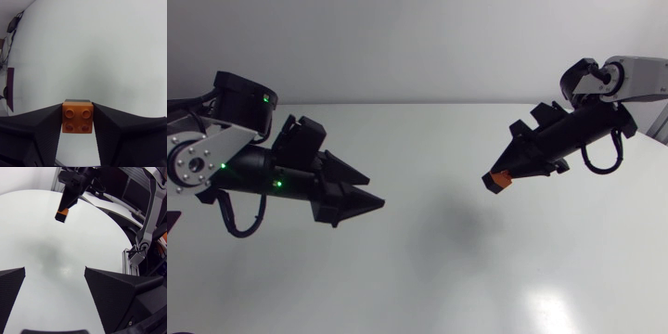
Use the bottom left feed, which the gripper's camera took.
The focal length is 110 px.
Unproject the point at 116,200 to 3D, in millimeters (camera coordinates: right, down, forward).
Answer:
(664, -875, 1732)

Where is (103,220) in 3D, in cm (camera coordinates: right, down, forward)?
(15.9, -22.0, 76.3)

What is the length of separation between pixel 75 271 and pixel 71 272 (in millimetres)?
17

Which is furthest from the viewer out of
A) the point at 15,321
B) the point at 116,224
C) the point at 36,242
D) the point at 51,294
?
the point at 116,224

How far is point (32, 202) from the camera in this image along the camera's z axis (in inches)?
22.17

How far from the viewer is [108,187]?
120.8cm

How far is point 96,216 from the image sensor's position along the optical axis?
0.754 metres

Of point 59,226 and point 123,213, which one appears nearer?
point 59,226

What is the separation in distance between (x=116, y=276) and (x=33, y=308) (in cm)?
23.3

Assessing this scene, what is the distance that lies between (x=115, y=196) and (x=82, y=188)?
1.324 m

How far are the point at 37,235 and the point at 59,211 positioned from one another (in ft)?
0.546

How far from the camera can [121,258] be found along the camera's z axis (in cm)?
52.1

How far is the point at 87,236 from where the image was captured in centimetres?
52.0

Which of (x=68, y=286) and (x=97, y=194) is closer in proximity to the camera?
(x=68, y=286)

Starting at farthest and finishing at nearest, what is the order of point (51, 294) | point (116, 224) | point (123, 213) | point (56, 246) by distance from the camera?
point (123, 213)
point (116, 224)
point (56, 246)
point (51, 294)

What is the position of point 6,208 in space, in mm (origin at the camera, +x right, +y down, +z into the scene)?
(-399, -227, 419)

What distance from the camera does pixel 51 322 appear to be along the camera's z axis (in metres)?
0.211

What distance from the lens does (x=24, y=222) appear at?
40.3cm

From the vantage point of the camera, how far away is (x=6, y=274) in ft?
0.201

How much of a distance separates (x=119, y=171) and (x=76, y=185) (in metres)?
1.330

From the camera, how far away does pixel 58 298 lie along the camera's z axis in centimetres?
26.4

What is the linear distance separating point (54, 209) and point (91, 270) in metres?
0.569

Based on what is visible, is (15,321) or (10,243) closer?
(15,321)
